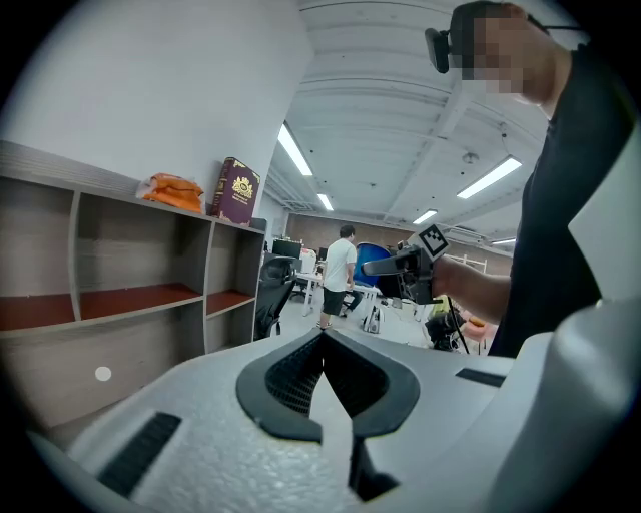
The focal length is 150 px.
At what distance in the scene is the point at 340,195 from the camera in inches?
157.61

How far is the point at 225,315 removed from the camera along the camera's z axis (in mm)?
593

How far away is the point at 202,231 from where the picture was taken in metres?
0.350

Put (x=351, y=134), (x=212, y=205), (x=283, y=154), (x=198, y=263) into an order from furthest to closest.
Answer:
(x=283, y=154) > (x=351, y=134) > (x=212, y=205) > (x=198, y=263)

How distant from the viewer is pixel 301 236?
464.9 cm

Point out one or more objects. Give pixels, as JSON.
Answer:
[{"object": "shelf", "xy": [130, 302]}]

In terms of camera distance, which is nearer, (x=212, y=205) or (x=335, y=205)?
(x=212, y=205)

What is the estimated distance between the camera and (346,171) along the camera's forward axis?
278.5 centimetres

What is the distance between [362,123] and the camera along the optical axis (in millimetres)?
1504

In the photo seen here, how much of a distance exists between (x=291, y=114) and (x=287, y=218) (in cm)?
322.2

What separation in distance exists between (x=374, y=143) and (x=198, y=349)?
105.38 inches

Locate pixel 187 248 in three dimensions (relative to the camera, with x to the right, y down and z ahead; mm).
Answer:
(-396, -16, 366)

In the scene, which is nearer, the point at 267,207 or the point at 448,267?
the point at 448,267

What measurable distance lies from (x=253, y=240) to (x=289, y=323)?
6.855 feet

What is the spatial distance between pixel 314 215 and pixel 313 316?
297.5cm

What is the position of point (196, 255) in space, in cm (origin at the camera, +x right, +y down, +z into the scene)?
(-34.7, 0.4, 35.5)

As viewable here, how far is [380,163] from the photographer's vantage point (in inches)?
89.26

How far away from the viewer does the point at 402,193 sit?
9.186 ft
